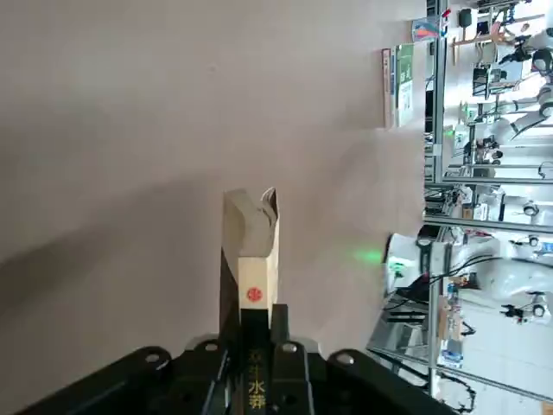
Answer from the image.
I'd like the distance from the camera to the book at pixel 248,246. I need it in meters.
0.135m.
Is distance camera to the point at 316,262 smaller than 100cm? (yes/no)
Yes.
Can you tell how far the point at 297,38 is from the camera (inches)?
22.6in.
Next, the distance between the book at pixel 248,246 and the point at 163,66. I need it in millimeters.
296mm.
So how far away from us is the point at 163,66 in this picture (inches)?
13.9in.
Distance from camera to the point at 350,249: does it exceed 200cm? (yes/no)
No.
